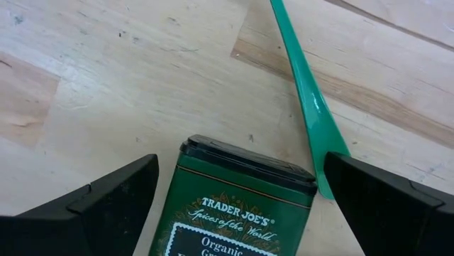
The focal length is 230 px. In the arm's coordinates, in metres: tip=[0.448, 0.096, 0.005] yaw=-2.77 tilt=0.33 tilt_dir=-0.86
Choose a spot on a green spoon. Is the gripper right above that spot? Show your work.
Green spoon: at (311, 107)
Where the gripper would land: (248, 166)
Gap right in the image: about 0.031 m
Gap up in the image: about 0.029 m
Image right, in the arm's axes = (cos(yaw), sin(yaw)) = (cos(-2.77), sin(-2.77)) = (-0.932, -0.363)
Image up, in the arm's axes = (-sin(yaw), cos(yaw)) = (0.363, -0.932)
Move = gap right * image right + gap up * image up = 0.031 * (-0.932, -0.363) + 0.029 * (0.363, -0.932) = (-0.018, -0.038) m
New position = tip + move = (0.448, 0.096) + (-0.018, -0.038) = (0.430, 0.058) m
Distance to move = sqrt((-0.018)^2 + (-0.038)^2) = 0.042 m
Lined up (within 0.02 m)? 0.042 >= 0.02, so no
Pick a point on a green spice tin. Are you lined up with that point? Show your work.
Green spice tin: at (237, 209)
Where the gripper would land: (248, 166)
Gap right in the image: about -0.003 m
Gap up in the image: about -0.012 m
Image right, in the arm's axes = (cos(yaw), sin(yaw)) = (cos(-2.77), sin(-2.77)) = (-0.932, -0.363)
Image up, in the arm's axes = (-sin(yaw), cos(yaw)) = (0.363, -0.932)
Move = gap right * image right + gap up * image up = -0.003 * (-0.932, -0.363) + (-0.012) * (0.363, -0.932) = (-0.002, 0.012) m
New position = tip + move = (0.448, 0.096) + (-0.002, 0.012) = (0.446, 0.108) m
Distance to move = sqrt((-0.002)^2 + 0.012^2) = 0.012 m
Lined up (within 0.02 m)? 0.012 < 0.02, so yes
